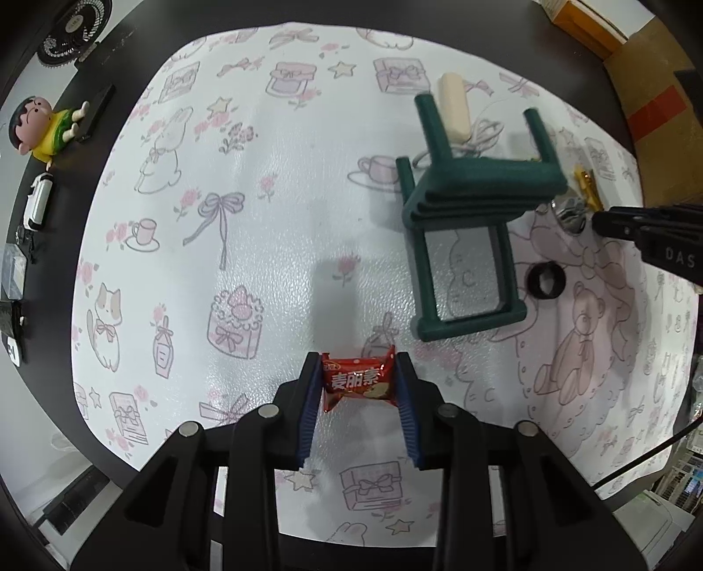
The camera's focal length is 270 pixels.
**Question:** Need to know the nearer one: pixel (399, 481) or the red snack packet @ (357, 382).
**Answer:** the red snack packet @ (357, 382)

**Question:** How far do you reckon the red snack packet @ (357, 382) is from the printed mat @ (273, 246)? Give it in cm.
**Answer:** ~8.0 centimeters

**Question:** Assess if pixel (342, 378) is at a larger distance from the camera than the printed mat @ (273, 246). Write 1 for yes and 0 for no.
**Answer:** 0

